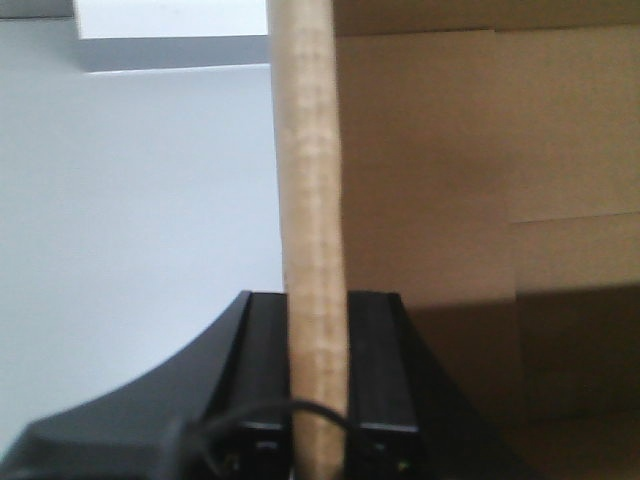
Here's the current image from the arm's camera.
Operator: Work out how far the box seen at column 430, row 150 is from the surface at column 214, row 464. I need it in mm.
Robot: 276
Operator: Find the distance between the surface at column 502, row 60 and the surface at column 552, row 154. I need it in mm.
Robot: 71
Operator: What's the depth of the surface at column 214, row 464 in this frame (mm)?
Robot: 69
